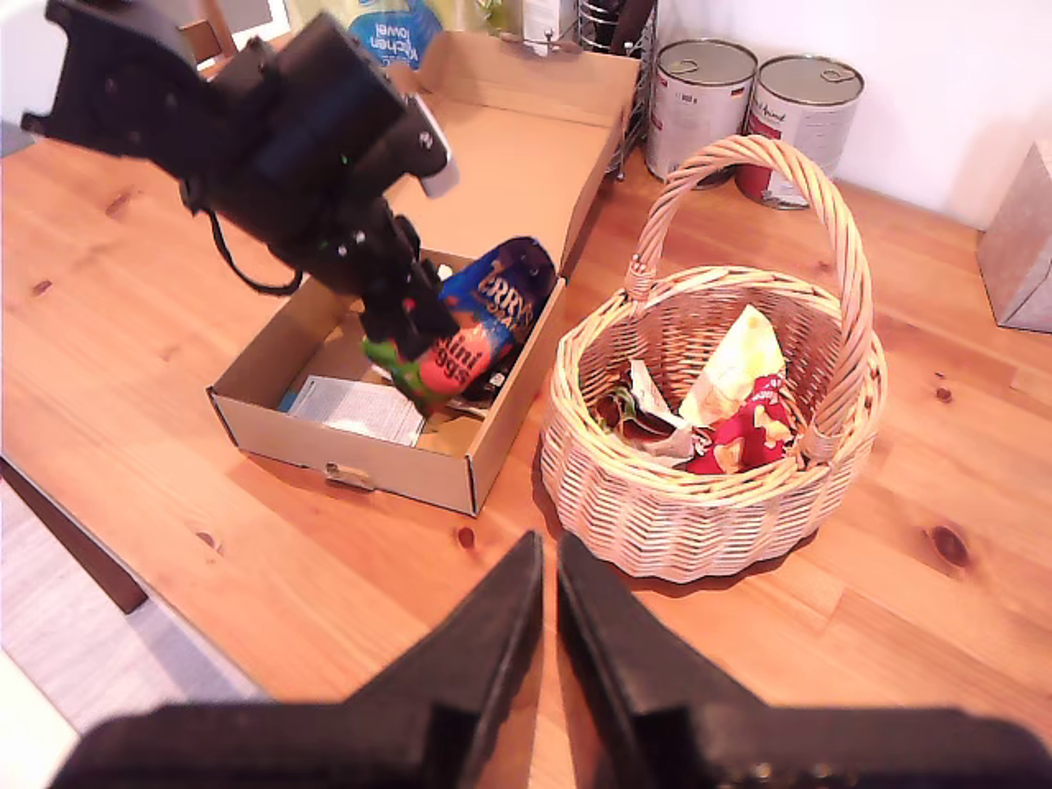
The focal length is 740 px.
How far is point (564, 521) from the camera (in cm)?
49.8
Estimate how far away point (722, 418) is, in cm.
51.8
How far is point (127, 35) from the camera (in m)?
0.303
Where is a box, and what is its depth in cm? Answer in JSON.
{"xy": [531, 124], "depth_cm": 72.6}
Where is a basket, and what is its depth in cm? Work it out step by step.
Pixel: (669, 525)
Endpoints: (613, 297), (861, 461)
Apparent size = sqrt((861 - 613)^2 + (461 - 297)^2) = 297 px
Actual size: about 18.3 cm
Depth = focal length * actual size / apparent size = 740 * 18.3 / 297 = 45.6 cm
